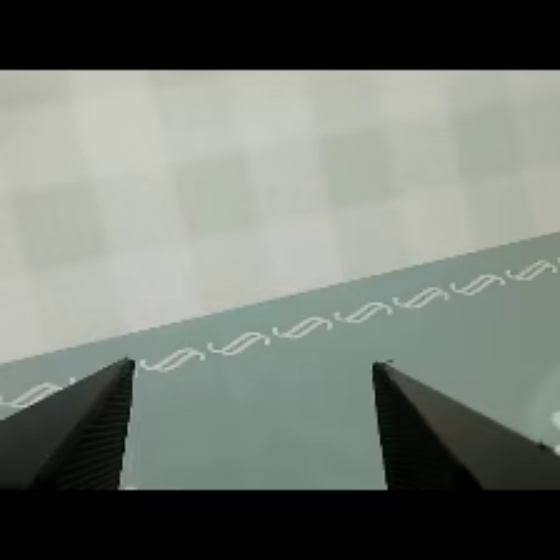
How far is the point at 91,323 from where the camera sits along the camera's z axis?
0.961 ft

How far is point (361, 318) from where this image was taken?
1.059ft

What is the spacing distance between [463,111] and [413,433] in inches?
10.89

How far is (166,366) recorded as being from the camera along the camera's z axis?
30.2 cm

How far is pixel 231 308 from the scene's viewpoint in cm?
30.7

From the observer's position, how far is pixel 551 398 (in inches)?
13.73

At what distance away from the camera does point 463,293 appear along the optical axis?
0.34 meters

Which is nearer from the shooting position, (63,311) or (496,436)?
(496,436)

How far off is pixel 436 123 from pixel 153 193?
157 mm

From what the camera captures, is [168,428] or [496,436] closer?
[496,436]

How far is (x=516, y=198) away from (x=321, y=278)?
0.405 feet

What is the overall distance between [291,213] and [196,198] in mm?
50

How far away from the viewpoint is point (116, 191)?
0.29m

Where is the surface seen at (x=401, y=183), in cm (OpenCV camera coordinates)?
(7.5, -5.7, 32.4)

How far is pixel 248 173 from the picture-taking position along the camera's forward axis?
0.31 metres

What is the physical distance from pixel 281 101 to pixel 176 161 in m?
0.06

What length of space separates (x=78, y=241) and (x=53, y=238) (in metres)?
0.01

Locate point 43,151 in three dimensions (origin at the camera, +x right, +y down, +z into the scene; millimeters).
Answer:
(-103, -66, 285)

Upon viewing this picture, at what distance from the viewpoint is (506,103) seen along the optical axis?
0.34 m

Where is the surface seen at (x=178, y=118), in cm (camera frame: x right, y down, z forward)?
(-4.1, -8.5, 29.8)

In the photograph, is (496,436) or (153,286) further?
(153,286)
